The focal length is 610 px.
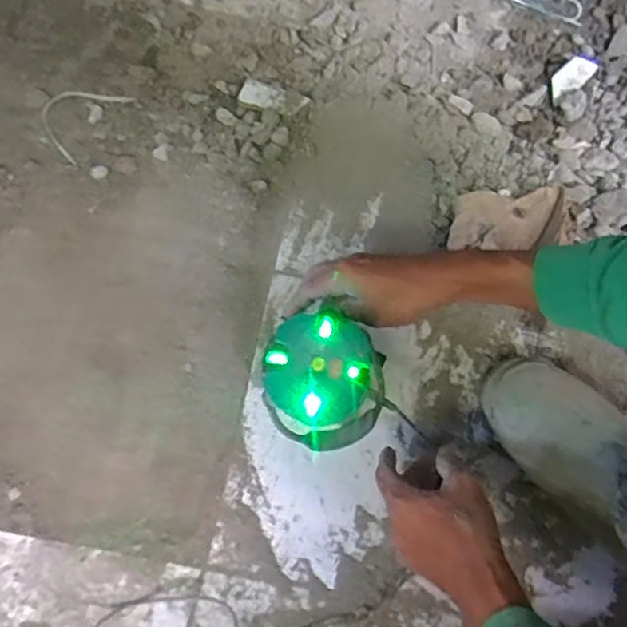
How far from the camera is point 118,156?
698 mm

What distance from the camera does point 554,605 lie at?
632 millimetres

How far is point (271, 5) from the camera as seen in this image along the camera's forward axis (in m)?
0.73

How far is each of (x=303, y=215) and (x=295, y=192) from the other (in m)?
0.03

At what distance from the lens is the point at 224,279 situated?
0.67 m

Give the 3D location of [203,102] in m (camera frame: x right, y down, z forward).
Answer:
(-0.129, -0.249, 0.706)

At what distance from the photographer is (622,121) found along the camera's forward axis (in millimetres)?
674

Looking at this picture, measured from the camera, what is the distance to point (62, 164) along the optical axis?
69.8cm

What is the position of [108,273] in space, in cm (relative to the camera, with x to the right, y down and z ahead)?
(-22.0, -4.5, 67.7)

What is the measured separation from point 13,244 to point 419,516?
0.51 metres

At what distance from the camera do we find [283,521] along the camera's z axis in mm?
634

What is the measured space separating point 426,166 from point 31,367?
467 mm

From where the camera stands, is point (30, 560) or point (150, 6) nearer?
point (30, 560)

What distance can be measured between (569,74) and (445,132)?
170 millimetres

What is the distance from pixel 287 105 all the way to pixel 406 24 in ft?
0.64

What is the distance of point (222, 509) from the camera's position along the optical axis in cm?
63.6

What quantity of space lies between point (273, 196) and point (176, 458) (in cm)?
29.3

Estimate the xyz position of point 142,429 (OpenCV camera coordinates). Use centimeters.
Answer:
(-17.2, 11.5, 64.9)

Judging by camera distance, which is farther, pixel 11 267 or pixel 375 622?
pixel 11 267

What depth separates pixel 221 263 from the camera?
2.211ft

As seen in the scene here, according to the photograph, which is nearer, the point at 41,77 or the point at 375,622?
the point at 375,622
